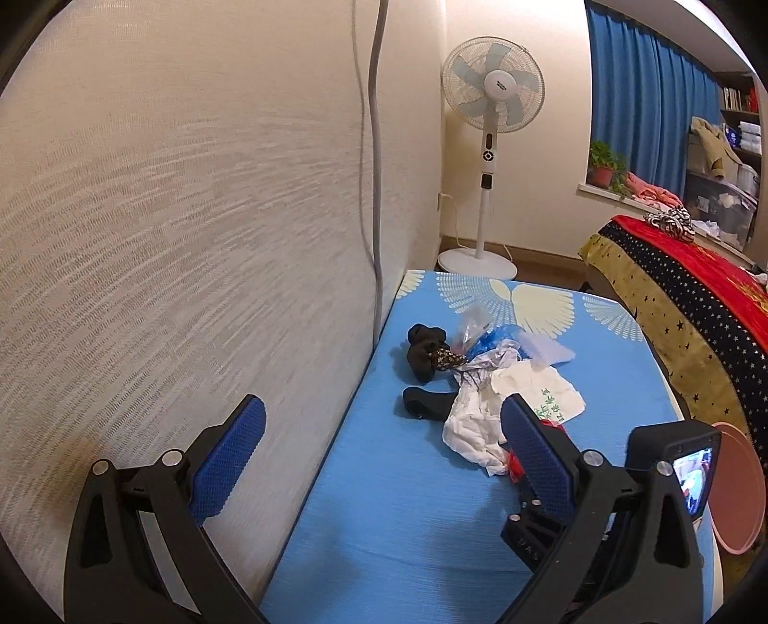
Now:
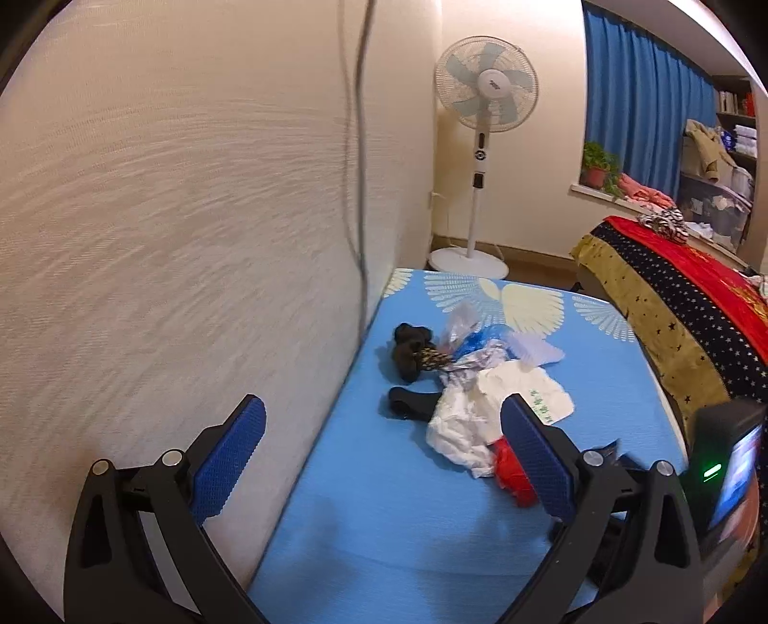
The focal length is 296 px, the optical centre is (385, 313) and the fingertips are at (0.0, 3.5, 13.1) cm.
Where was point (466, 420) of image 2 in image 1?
[481, 418]
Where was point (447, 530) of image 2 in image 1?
[461, 527]
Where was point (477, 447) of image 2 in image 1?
[491, 445]
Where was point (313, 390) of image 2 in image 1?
[331, 391]
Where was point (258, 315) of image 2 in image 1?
[281, 317]
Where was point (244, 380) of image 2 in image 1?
[266, 381]
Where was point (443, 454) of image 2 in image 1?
[459, 453]
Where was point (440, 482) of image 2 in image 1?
[455, 480]
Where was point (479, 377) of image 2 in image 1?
[493, 376]
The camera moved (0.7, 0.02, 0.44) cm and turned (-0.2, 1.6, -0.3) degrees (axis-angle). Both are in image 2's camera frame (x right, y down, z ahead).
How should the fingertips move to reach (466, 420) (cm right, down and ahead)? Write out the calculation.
Same point in image 1: (481, 418)
Lens distortion: small
Corrected for the turn = (481, 418) rotated by (0.2, -1.6, 0.3) degrees = (471, 416)
Parallax in x = 471 - 466 = 5 px, too small to triangulate
Depth ~ 24.7 cm
Right of the camera ~ 7.3 cm
Down from the camera ~ 9.6 cm
From the fingertips = (right, down, depth) - fingertips = (7.3, 9.6, 24.7) - (0.0, 3.5, 13.1) = (7.3, 6.1, 11.6) cm
Between the fingers? no
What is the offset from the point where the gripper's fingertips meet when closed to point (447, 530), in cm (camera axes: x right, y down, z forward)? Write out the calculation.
Same point in image 1: (461, 527)
Lens distortion: too large to triangulate
Depth ~ 19.0 cm
Right of the camera ~ 5.1 cm
Down from the camera ~ 17.7 cm
From the fingertips = (right, down, depth) - fingertips = (5.1, 17.7, 19.0) - (0.0, 3.5, 13.1) = (5.1, 14.2, 5.9) cm
Between the fingers? no
